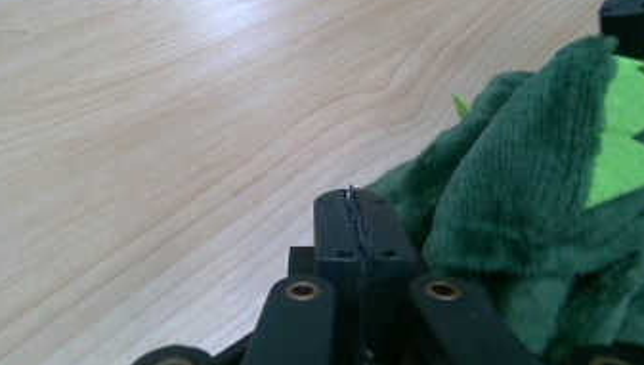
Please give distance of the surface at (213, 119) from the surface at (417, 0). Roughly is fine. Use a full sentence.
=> The distance of the surface at (213, 119) from the surface at (417, 0) is about 17 cm.
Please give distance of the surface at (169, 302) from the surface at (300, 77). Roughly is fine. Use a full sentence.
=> The distance of the surface at (169, 302) from the surface at (300, 77) is about 14 cm.
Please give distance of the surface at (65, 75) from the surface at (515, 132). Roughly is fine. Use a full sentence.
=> The distance of the surface at (65, 75) from the surface at (515, 132) is about 23 cm.
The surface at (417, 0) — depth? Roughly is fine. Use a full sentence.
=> Measured from the camera, the surface at (417, 0) is 29 cm away.
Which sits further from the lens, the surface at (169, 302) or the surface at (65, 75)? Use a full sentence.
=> For the surface at (65, 75) versus the surface at (169, 302), the deeper object is the surface at (65, 75).
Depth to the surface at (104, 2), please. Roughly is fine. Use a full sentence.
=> The camera sees the surface at (104, 2) at a depth of 25 cm.
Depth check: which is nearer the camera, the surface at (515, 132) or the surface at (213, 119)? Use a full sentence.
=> In the depth comparison of the surface at (515, 132) and the surface at (213, 119), the closer one is the surface at (515, 132).
